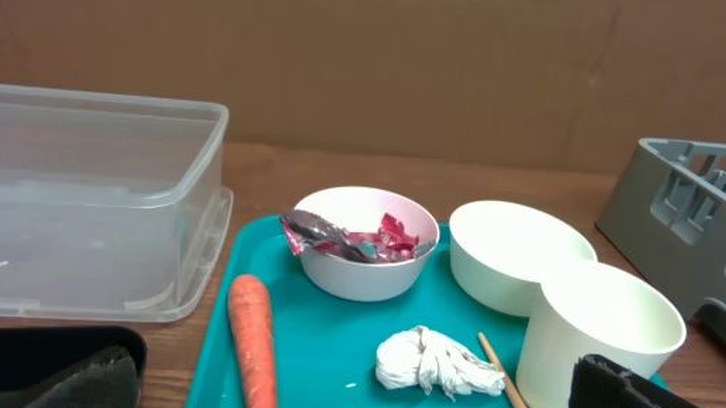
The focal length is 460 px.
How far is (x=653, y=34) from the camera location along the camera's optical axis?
1.855ft

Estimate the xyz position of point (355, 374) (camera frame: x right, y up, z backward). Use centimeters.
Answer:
(-0.5, -11.0, -29.2)

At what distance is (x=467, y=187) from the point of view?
0.56 m

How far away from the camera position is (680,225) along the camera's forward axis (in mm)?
407

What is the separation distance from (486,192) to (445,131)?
106 mm

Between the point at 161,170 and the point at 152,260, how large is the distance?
0.570 ft

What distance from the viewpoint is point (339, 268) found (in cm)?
32.3

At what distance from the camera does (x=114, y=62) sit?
55.3cm

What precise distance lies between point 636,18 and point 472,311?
1.447ft

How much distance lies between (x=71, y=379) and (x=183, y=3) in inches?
21.42

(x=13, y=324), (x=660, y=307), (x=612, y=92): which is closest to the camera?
(x=660, y=307)

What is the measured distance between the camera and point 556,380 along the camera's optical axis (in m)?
0.26

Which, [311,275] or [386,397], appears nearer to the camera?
[386,397]

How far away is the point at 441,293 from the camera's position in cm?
37.4

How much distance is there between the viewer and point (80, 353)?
9.91 inches

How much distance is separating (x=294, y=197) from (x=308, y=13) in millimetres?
222

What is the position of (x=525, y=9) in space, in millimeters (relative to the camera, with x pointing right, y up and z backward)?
(192, 230, -543)

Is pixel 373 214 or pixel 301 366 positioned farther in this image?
pixel 373 214

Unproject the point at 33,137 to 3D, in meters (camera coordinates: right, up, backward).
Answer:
(-0.303, 0.061, -0.413)

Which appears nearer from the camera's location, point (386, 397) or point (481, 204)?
point (386, 397)

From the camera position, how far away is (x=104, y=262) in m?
0.29

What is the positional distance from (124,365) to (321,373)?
21.4 centimetres

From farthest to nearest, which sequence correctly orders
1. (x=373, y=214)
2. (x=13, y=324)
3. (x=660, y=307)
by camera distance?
(x=373, y=214), (x=13, y=324), (x=660, y=307)
